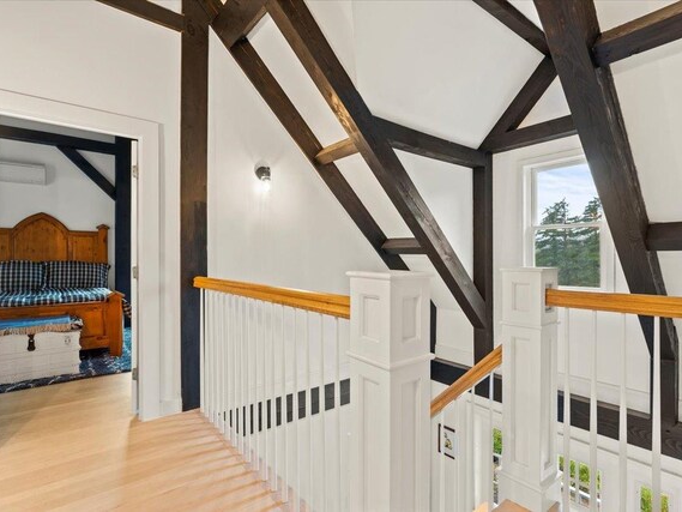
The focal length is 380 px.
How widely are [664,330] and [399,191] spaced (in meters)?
2.06

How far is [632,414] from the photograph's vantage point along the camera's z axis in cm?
280

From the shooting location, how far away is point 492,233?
3455 millimetres

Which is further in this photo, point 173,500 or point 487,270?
point 487,270

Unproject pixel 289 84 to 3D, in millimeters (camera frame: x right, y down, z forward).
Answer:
(-414, -1392, 3090)

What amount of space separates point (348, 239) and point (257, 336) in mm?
1905

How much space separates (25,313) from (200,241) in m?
2.45

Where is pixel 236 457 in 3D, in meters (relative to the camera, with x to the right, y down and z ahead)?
(-0.59, 1.15, 2.19)

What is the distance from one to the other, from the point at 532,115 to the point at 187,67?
2.77 m

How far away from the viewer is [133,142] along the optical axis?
2.76 m

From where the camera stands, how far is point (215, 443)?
7.77 feet

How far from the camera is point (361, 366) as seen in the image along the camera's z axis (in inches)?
47.0

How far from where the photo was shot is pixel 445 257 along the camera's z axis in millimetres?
3132

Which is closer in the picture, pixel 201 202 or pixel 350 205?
pixel 201 202

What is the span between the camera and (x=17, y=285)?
519 centimetres

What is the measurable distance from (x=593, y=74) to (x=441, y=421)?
6.67 feet

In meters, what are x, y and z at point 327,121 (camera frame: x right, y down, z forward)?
(-0.11, -1.13, 3.20)

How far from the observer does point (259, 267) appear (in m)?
3.21

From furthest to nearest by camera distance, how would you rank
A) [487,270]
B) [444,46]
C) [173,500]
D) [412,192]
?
[487,270], [412,192], [444,46], [173,500]

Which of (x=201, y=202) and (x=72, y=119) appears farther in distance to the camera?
(x=201, y=202)

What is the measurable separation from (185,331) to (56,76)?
72.8 inches

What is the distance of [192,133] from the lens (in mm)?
2923

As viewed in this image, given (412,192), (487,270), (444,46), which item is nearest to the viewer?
(444,46)
